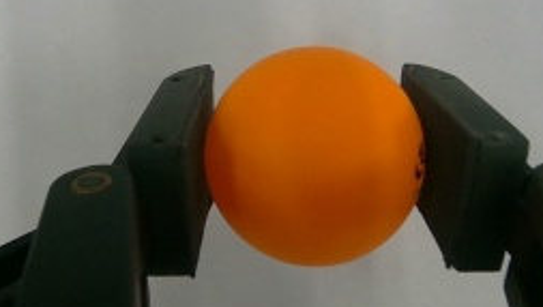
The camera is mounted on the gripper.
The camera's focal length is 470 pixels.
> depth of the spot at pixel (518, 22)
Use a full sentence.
The distance between the lens and the spot at pixel (518, 22) is 143 mm.
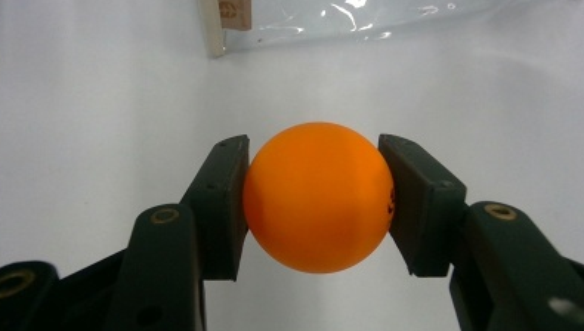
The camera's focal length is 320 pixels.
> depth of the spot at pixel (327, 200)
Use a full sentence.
The distance between the lens and the spot at pixel (327, 200) is 75 mm.
